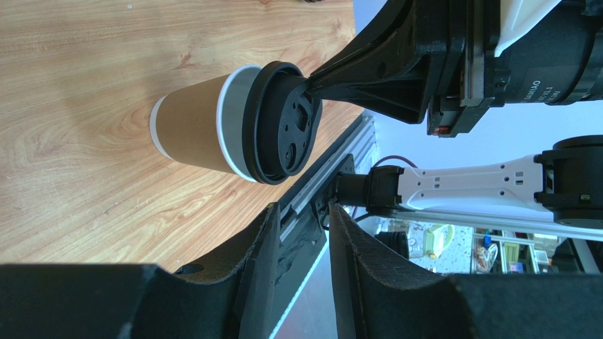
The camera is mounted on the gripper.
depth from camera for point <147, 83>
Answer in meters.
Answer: approximately 0.250 meters
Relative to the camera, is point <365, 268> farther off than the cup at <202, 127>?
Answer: no
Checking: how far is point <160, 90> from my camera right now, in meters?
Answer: approximately 0.262 meters
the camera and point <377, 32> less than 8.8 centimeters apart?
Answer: no
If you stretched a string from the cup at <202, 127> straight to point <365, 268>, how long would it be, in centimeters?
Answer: approximately 17.0 centimeters
